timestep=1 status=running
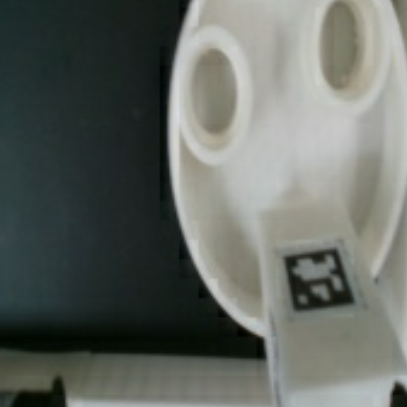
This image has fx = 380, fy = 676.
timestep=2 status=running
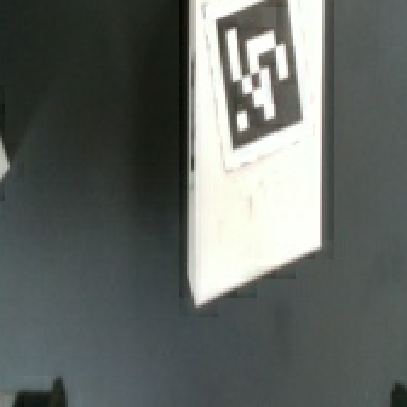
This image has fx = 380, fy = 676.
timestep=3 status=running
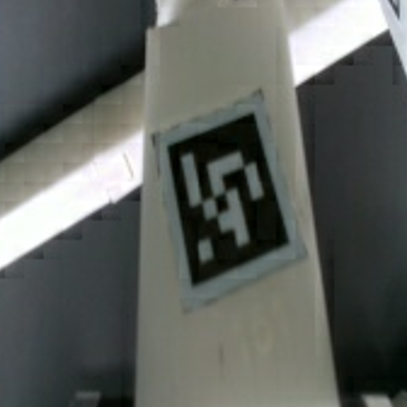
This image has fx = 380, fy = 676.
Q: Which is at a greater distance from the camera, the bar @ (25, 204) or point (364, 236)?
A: point (364, 236)
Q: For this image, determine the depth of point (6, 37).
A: 20.1 cm
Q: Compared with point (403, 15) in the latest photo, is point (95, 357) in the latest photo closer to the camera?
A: no
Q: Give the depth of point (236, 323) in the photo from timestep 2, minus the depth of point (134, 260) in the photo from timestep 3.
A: -15.2 cm
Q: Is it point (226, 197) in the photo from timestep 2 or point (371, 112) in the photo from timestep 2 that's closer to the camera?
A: point (226, 197) in the photo from timestep 2
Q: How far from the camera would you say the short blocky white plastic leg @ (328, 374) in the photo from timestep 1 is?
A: 11.5 cm
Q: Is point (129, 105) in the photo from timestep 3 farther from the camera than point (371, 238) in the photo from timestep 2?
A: yes
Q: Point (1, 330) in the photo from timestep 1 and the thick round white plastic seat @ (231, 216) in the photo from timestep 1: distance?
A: 13.1 cm
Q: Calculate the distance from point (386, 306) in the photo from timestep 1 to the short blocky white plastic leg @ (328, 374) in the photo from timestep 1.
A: 8.5 cm
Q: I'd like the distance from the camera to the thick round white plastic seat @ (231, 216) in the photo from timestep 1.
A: 18.9 cm
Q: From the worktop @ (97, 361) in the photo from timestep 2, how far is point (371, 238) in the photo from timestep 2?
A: 10.2 cm
